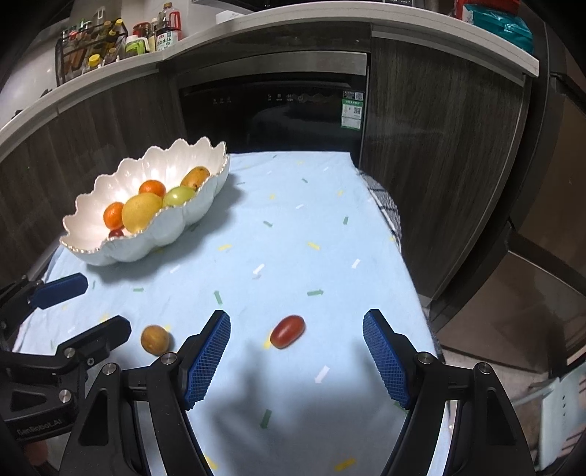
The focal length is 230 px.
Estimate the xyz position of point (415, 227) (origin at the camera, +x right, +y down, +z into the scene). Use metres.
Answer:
(0.293, -0.060, 0.499)

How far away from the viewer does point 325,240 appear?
9.55 inches

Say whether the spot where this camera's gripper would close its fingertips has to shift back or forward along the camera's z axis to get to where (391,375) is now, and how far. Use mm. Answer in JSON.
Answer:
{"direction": "back", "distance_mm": 54}

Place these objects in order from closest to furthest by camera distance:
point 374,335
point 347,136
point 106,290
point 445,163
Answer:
point 374,335, point 106,290, point 445,163, point 347,136

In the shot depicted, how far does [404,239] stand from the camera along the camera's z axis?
0.538m

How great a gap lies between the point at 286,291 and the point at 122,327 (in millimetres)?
138

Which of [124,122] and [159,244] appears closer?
[159,244]

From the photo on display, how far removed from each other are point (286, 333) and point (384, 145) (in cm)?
42.3

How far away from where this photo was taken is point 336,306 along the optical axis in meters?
0.185

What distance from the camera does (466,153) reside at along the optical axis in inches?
12.59

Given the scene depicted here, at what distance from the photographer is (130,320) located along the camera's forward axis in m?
0.175

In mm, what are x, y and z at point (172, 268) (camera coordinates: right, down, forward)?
(-137, 18, 224)

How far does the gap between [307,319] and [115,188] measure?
1.305ft

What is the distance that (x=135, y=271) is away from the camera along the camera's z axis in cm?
22.0

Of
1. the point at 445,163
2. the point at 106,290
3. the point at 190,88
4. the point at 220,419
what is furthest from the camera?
the point at 190,88

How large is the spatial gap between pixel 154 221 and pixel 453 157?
0.502m

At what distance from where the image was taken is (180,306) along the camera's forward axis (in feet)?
0.622

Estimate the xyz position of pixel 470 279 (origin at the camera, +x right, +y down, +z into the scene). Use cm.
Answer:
(41.9, 6.6, 41.9)

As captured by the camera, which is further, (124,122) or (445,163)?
(124,122)

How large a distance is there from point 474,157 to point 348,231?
13.56 inches

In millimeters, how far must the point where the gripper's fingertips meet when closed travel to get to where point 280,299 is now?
66

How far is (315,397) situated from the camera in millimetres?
133

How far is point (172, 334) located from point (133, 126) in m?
0.674

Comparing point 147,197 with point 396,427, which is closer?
point 396,427

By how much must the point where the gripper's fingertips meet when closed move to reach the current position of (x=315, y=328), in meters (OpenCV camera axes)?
(0.014, 0.024, 0.043)

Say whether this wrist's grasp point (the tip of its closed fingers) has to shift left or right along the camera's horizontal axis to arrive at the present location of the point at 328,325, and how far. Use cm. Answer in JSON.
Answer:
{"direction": "right", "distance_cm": 2.5}

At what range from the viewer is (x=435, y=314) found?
58.5cm
